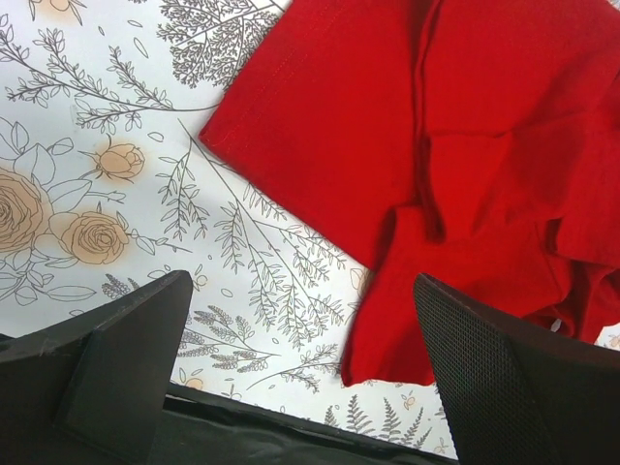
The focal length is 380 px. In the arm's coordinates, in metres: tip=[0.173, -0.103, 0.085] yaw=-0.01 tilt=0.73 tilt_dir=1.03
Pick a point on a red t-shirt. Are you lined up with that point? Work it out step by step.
Red t-shirt: at (436, 144)
Where the gripper would land if it went straight down: (248, 237)
Offset right in the picture ≈ 0.116 m
Offset up in the picture ≈ 0.050 m
Picture right, in the arm's axes = (cos(yaw), sin(yaw)) = (cos(-0.01), sin(-0.01)) = (1.000, -0.010)
Picture up, in the arm's axes = (-sin(yaw), cos(yaw)) = (0.010, 1.000)
Move = offset right × picture right + offset up × picture up = 0.116 × (1.000, -0.010) + 0.050 × (0.010, 1.000) = (0.117, 0.049) m
Goal = tip + move = (0.173, -0.103) + (0.117, 0.049) = (0.290, -0.054) m
Length of the move = √(0.117² + 0.049²) = 0.127 m
Lined up (within 0.02 m)? 0.127 ≥ 0.02, so no
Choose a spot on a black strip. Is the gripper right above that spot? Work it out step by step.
Black strip: at (241, 437)
Where the gripper would land if it went straight down: (248, 237)
Offset right in the picture ≈ -0.008 m
Offset up in the picture ≈ -0.139 m
Picture right, in the arm's axes = (cos(yaw), sin(yaw)) = (cos(-0.01), sin(-0.01)) = (1.000, -0.010)
Picture up, in the arm's axes = (-sin(yaw), cos(yaw)) = (0.010, 1.000)
Move = offset right × picture right + offset up × picture up = -0.008 × (1.000, -0.010) + (-0.139) × (0.010, 1.000) = (-0.009, -0.139) m
Goal = tip + move = (0.173, -0.103) + (-0.009, -0.139) = (0.164, -0.242) m
Length of the move = √((-0.009)² + (-0.139)²) = 0.139 m
Lined up (within 0.02 m)? 0.139 ≥ 0.02, so no
